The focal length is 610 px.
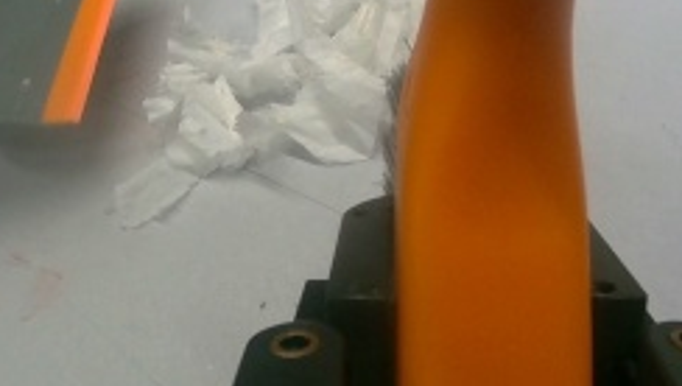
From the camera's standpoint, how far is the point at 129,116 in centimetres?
34.7

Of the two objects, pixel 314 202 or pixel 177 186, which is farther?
pixel 177 186

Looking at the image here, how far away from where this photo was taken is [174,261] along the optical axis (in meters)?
0.26

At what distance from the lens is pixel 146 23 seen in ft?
1.33

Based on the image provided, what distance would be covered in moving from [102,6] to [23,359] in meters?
0.17

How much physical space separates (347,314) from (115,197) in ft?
0.82

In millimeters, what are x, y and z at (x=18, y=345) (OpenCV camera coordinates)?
(-134, 64, 266)

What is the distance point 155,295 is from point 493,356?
21.2 cm

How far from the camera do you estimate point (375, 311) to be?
7.8 centimetres

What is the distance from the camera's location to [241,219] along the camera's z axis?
0.27 meters

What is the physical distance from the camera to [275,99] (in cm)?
28.4

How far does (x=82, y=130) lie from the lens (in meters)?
0.35

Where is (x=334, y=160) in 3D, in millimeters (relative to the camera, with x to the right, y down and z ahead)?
(-2, -14, 266)

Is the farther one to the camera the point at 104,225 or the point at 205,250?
the point at 104,225

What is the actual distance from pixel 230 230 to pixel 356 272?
0.19 metres

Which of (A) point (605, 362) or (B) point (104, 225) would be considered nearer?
(A) point (605, 362)

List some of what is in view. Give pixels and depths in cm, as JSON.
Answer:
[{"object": "orange handle", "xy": [493, 199], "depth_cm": 7.1}, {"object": "scraps", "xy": [275, 88], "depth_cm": 28.6}]

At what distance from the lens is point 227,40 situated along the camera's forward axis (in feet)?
1.17
